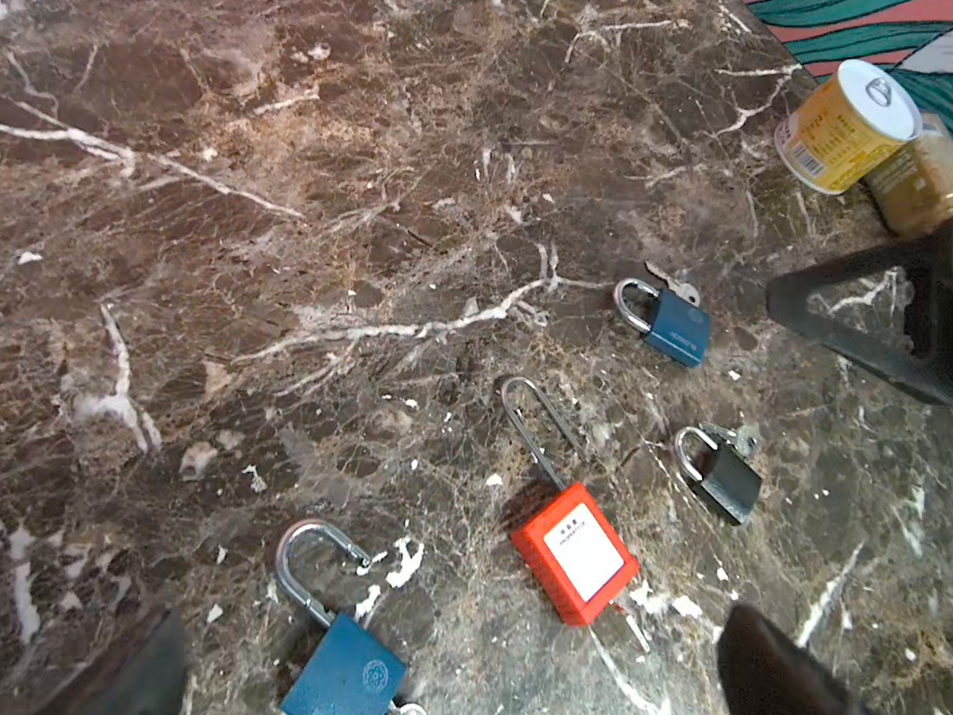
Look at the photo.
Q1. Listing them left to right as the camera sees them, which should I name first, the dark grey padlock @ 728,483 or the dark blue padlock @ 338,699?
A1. the dark blue padlock

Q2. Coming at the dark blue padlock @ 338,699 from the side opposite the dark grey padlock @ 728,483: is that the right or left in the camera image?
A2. left

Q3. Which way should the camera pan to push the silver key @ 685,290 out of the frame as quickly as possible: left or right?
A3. left

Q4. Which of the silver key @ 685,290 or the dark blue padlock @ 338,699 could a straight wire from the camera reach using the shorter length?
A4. the dark blue padlock

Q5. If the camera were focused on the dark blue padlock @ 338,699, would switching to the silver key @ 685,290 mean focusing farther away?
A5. yes

